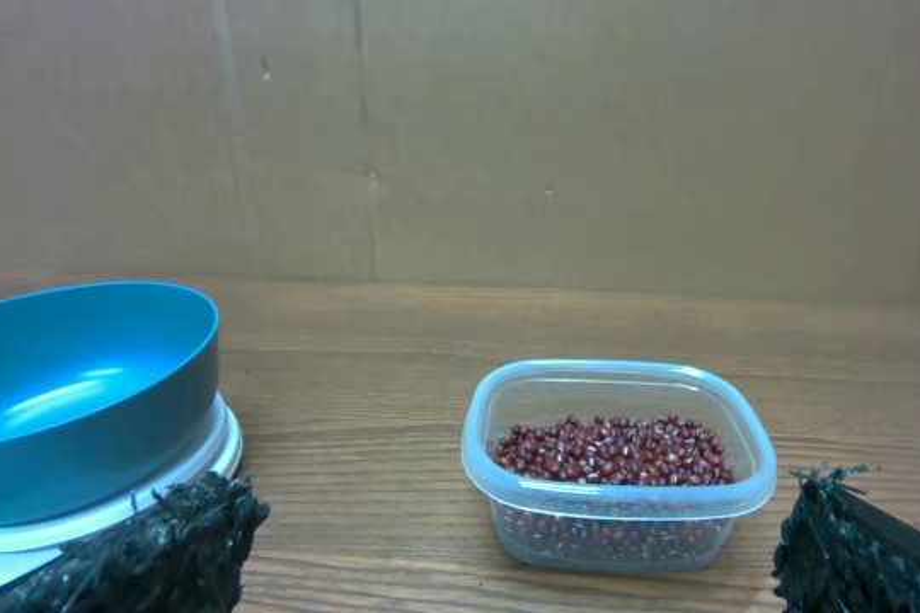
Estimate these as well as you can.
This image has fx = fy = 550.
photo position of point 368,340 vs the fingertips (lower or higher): higher
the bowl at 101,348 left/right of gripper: left
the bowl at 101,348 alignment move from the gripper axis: 28.6 cm left and 10.7 cm down
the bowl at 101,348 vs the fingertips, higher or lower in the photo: higher
